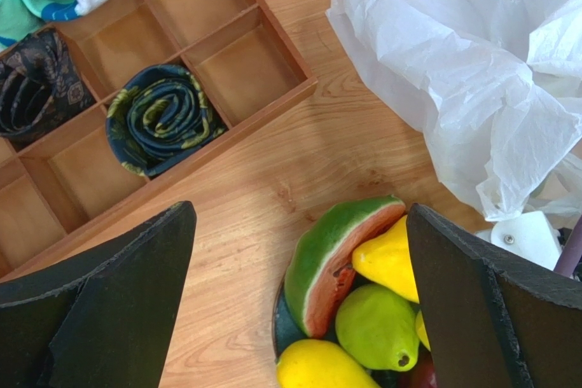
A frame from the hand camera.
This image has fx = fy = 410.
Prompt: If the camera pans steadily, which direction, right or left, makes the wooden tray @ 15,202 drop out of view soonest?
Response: right

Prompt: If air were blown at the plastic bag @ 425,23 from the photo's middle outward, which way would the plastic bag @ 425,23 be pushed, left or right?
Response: right

